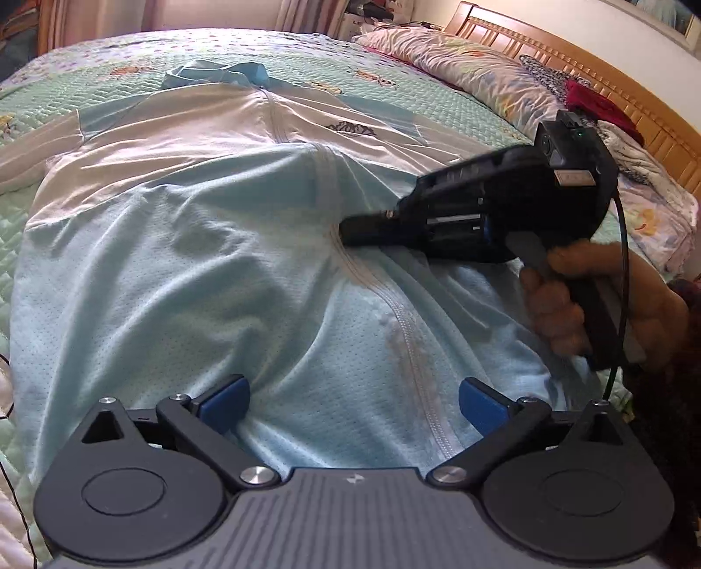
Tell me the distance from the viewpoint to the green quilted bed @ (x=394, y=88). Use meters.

0.659 m

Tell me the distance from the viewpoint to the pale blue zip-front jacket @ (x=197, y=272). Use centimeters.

16.4 cm

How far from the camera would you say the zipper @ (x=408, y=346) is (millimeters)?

182 mm

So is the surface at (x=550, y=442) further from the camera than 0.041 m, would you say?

yes

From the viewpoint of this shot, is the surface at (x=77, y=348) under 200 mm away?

yes

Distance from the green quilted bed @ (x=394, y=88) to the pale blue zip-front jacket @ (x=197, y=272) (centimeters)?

72.5 cm

